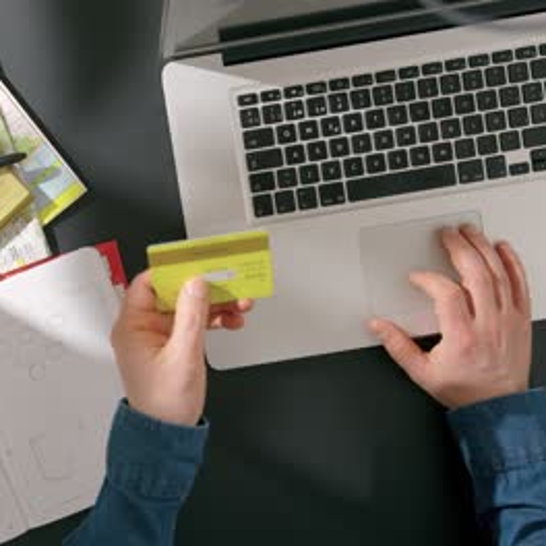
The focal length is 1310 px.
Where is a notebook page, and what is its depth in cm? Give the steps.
Location: (44, 377)
Endpoints: (34, 269), (56, 518)
Apparent size = √((56 − 34)² + (518 − 269)²) = 250 px
Physical size ≈ 21.3 cm
Depth = focal length × physical size ÷ apparent size = 1310 × 21.3 ÷ 250 = 111.6 cm
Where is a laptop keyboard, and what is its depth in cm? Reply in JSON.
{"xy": [404, 129], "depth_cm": 106.4}
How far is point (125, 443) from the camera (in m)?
1.030
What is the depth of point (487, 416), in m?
1.061
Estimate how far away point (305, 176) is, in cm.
107.5
